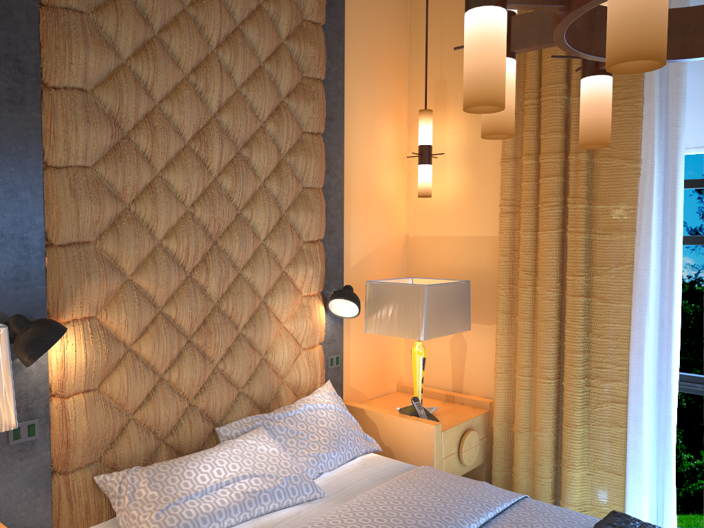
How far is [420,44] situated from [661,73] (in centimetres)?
156

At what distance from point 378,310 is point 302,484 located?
1150 millimetres

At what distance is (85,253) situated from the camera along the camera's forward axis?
2.36 m

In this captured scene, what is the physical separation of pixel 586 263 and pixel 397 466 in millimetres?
1447

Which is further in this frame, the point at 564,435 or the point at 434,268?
the point at 434,268

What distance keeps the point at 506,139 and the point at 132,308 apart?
219cm

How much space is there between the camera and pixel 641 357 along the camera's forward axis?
3044mm

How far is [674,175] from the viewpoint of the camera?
297 centimetres

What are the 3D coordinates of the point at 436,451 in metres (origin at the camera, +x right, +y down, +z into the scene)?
(0.45, 0.93, 3.25)

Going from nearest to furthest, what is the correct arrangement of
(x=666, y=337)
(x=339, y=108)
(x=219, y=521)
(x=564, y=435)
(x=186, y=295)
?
(x=219, y=521), (x=186, y=295), (x=666, y=337), (x=564, y=435), (x=339, y=108)

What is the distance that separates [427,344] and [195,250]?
74.2 inches

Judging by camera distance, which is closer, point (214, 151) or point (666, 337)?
point (214, 151)

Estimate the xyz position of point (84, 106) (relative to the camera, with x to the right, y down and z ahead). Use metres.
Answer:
(-1.02, -0.65, 2.33)

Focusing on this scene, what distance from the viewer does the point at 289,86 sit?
3143 millimetres

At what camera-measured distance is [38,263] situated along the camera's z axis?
2.26 m

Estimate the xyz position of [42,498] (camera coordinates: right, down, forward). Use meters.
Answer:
(-1.17, 0.84, 2.31)

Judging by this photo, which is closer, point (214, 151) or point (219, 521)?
point (219, 521)

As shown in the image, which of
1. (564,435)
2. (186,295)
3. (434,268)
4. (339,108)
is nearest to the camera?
(186,295)

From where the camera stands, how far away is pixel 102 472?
2470mm

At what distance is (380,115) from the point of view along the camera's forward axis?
387 centimetres

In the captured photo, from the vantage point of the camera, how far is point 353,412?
11.8 feet

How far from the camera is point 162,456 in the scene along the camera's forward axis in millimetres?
2670

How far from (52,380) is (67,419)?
16 centimetres
